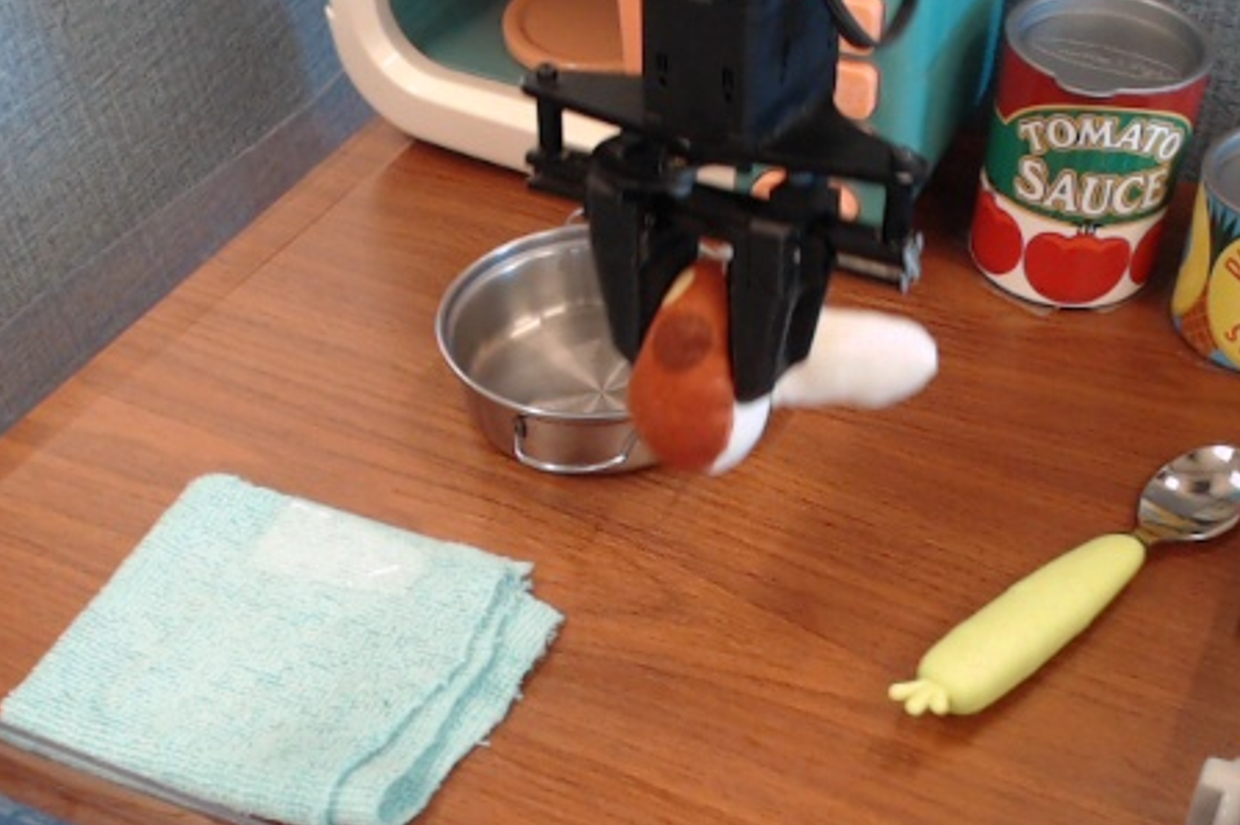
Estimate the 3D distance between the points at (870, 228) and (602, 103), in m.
0.07
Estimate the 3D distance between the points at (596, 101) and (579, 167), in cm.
1.9
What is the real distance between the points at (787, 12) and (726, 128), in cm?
2.8
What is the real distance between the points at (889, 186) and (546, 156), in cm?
9.3
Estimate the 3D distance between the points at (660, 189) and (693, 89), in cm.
3.2
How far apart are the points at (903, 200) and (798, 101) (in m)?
0.04
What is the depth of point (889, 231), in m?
0.37
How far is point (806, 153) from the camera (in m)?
0.37
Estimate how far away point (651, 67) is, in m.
0.37
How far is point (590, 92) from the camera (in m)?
0.39
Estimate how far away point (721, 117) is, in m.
0.37
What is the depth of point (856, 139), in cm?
37.7
